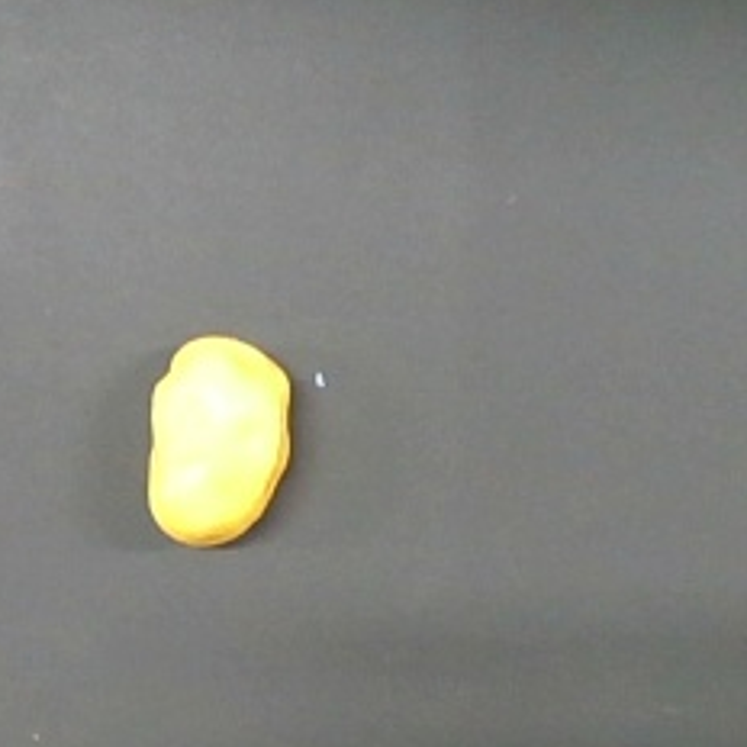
Input: Planning a pinch grasp on the potato: how wide is it in millimetres? Leave out the unit.
Output: 64
Input: Guess how far the potato is from the lens. (Unit: millimetres) Leave out the unit.
Output: 542
